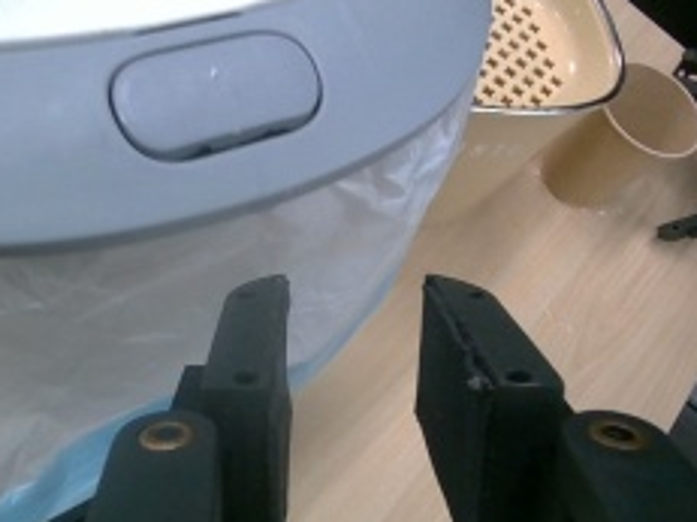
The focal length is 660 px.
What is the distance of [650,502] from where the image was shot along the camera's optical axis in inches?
2.47

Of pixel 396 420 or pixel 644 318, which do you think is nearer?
pixel 396 420

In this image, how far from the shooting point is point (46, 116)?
109 millimetres

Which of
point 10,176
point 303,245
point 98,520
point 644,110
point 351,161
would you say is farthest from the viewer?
point 644,110

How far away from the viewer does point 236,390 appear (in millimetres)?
73

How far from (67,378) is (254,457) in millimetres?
88

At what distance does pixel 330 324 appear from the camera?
17.9cm

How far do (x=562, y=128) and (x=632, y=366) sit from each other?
180mm

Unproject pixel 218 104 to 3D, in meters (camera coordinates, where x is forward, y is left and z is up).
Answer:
(0.121, 0.024, 0.029)

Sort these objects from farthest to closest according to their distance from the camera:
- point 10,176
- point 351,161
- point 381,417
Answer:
1. point 381,417
2. point 351,161
3. point 10,176

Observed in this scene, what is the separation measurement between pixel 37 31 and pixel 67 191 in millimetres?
30

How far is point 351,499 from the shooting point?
348mm

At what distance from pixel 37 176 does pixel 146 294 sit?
0.038m

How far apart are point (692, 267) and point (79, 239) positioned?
0.488 meters

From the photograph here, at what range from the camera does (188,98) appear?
11.9cm

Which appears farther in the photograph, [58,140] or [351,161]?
[351,161]

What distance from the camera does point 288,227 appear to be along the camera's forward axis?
145 mm

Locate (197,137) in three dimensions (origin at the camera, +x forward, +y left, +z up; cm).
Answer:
(11.8, 2.8, 2.2)

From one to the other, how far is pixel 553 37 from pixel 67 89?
339 millimetres

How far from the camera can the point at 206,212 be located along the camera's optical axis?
116 mm

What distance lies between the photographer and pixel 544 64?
15.23 inches

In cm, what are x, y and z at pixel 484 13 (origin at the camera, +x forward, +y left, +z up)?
(16.2, -3.2, 5.9)

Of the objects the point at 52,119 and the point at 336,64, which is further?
the point at 336,64
